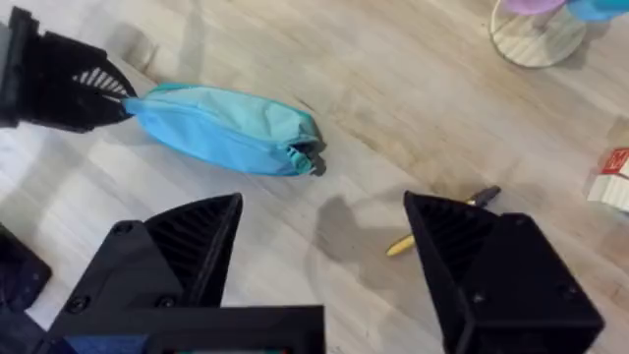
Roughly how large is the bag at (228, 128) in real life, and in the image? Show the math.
Physical size ≈ 21.3 cm
Opposite edges: (123, 102), (313, 150)
Size in pixels = √((313 - 123)² + (150 - 102)²) = 196 px
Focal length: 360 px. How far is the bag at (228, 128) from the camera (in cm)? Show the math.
Distance = focal length · physical size / size in pixels = 360 · 21.3 / 196 = 39.1 cm
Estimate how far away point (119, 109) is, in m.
0.39
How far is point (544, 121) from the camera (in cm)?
40.8
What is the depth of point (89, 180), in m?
0.49
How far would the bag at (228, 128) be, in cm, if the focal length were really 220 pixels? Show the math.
Distance = focal length · physical size / size in pixels = 220 · 21.3 / 196 = 23.9 cm
